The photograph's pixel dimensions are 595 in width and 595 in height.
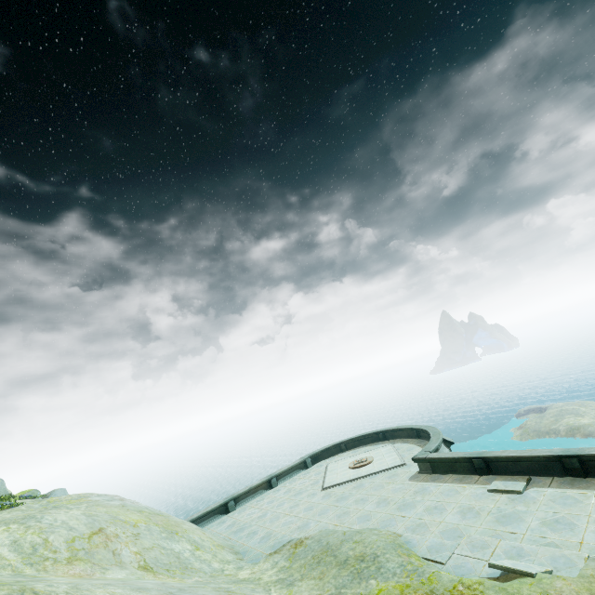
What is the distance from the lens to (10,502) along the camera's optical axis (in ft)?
46.5

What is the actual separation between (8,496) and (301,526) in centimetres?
1469

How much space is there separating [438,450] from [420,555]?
30.9 feet

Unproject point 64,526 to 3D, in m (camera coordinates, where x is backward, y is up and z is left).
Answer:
(-11.11, -8.56, 8.70)

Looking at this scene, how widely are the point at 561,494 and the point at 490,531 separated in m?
3.32

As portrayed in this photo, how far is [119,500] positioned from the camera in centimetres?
1605

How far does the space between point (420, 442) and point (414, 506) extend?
1001cm

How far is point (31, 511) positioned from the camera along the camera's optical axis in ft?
42.9

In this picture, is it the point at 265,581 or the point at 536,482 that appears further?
the point at 536,482

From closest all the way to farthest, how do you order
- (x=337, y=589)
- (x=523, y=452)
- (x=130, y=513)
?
(x=337, y=589) < (x=523, y=452) < (x=130, y=513)

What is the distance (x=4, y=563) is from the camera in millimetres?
8844

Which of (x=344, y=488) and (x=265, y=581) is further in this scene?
(x=344, y=488)

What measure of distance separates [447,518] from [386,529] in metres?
2.54

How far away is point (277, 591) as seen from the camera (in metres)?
9.71

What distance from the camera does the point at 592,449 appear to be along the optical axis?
1170cm

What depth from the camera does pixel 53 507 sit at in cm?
1398

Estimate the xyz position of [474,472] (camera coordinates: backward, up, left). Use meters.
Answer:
(-14.84, -8.74, -8.83)

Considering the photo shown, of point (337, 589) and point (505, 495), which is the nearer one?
point (337, 589)

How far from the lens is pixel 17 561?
907cm

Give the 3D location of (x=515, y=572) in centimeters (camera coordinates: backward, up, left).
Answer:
(-763, -705, -559)

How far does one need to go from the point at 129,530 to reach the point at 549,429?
5370cm

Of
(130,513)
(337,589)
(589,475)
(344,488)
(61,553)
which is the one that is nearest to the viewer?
(337,589)

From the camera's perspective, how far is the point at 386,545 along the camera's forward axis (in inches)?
421
